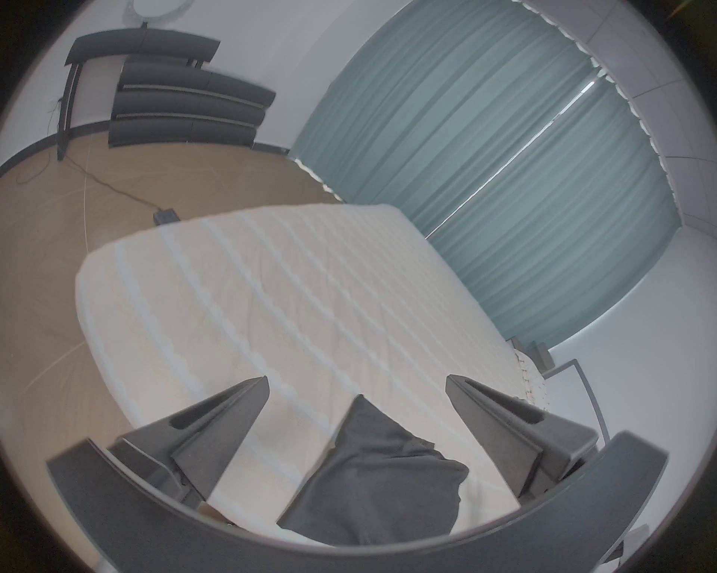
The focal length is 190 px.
The spot at pixel 370,323 has a depth from the camera of 16in.
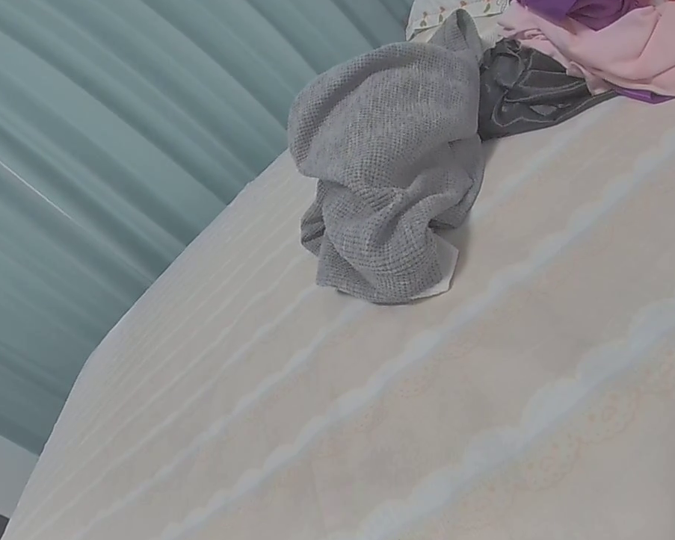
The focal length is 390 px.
The spot at pixel 309,193 has a depth from the camera of 23in.
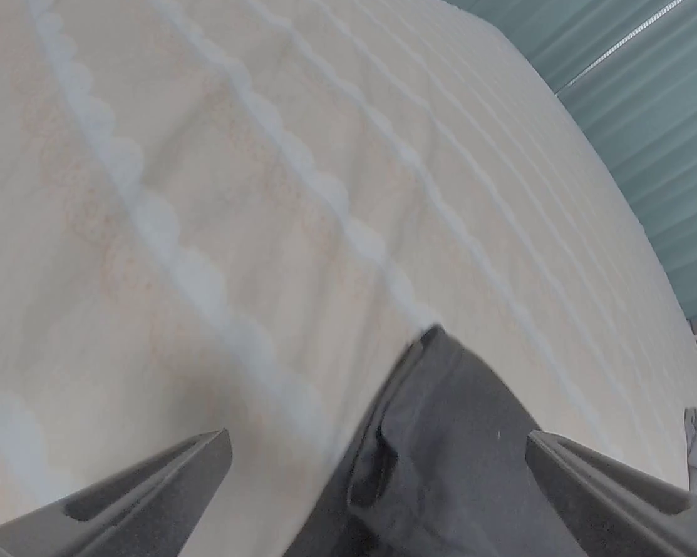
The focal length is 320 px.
The spot at pixel 241,119 has a depth from the camera of 6in.
